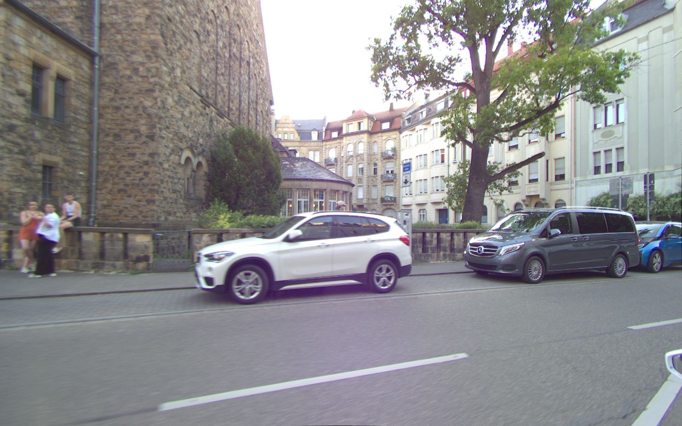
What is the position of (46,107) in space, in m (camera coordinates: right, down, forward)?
(-9.04, -3.17, 10.64)

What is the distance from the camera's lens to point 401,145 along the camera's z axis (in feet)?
181

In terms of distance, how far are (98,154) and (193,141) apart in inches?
151

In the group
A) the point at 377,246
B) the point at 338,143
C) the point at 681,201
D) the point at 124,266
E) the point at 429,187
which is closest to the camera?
the point at 377,246

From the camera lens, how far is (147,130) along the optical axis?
12164 millimetres

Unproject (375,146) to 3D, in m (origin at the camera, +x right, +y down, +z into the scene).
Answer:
(5.35, -11.26, 59.18)

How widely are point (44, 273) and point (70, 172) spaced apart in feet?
15.7

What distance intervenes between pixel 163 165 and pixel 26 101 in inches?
157

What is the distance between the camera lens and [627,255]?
32.5ft

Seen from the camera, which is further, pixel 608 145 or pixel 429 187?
pixel 429 187

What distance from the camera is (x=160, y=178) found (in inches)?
493

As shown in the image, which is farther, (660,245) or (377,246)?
(660,245)

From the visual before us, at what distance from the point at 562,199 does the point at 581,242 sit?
1006 inches

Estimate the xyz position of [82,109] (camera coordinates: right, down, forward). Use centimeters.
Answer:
(-894, -349, 1195)

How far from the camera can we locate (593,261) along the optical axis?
9.53 metres

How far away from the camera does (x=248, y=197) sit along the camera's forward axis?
16007mm

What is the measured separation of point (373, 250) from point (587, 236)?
6281 mm

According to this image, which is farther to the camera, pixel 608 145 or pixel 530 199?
pixel 530 199

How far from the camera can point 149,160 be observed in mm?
12073

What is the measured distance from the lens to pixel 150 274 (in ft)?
27.1

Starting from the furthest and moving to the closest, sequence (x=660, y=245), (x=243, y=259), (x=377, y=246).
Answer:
(x=660, y=245), (x=377, y=246), (x=243, y=259)

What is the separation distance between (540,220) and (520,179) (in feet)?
92.9

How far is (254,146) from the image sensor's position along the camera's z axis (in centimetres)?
1663
